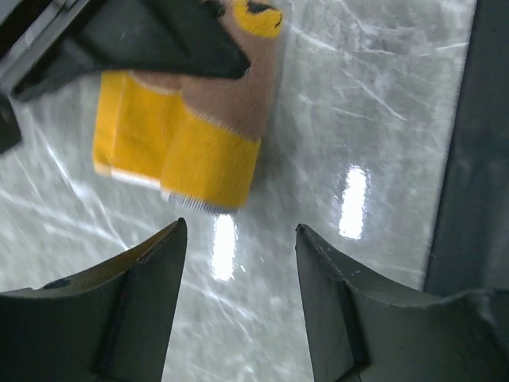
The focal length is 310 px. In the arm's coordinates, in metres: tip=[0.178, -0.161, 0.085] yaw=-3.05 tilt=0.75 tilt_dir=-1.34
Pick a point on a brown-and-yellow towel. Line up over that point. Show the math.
Brown-and-yellow towel: at (180, 135)
Going straight down, the gripper lands at: (260, 202)
Error right in the picture: about -0.044 m
Error up in the picture: about 0.046 m
Picture right, in the arm's axes = (cos(yaw), sin(yaw)) = (cos(-3.05), sin(-3.05)) = (-0.996, -0.091)
Picture up, in the arm's axes = (-sin(yaw), cos(yaw)) = (0.091, -0.996)
Move = error right * picture right + error up * picture up = -0.044 * (-0.996, -0.091) + 0.046 * (0.091, -0.996) = (0.048, -0.042) m
New position = tip + move = (0.178, -0.161) + (0.048, -0.042) = (0.226, -0.203) m
Distance to move = sqrt(0.048^2 + (-0.042)^2) = 0.064 m
Already lined up (within 0.02 m)? 0.064 >= 0.02, so no
